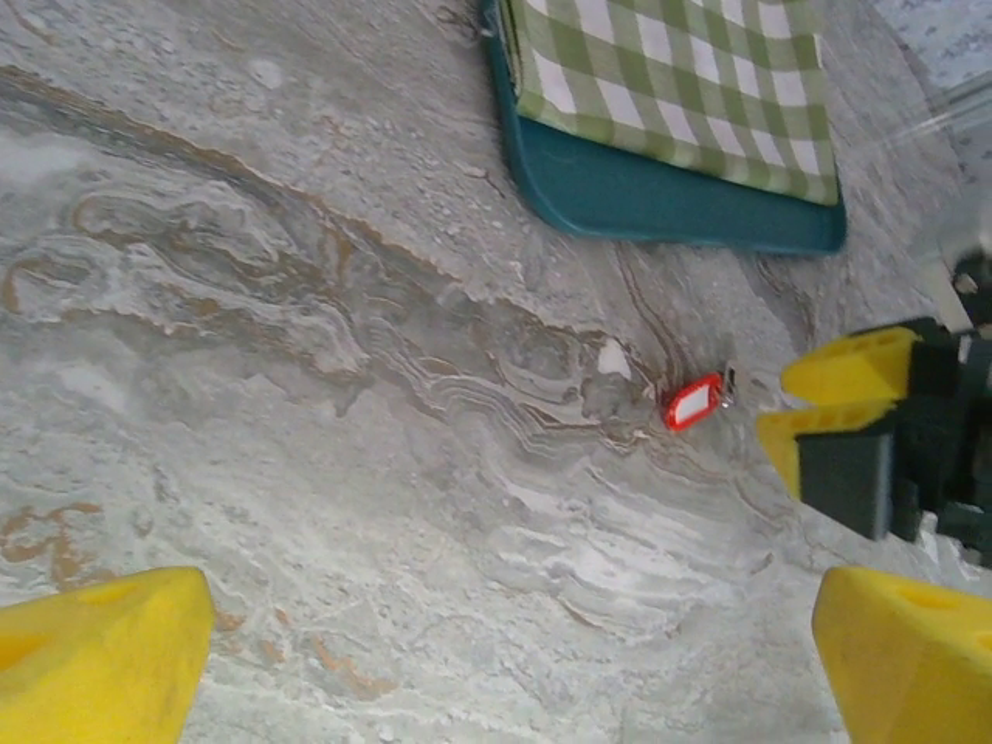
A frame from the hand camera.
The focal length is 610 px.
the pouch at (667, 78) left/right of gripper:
right
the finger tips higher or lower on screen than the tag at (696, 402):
lower
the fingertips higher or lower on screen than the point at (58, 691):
higher
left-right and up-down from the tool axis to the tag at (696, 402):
right 9.3 cm, then down 7.3 cm
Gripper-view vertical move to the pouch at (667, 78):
up
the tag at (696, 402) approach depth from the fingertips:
20.2 cm
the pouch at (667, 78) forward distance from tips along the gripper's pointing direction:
30.2 cm
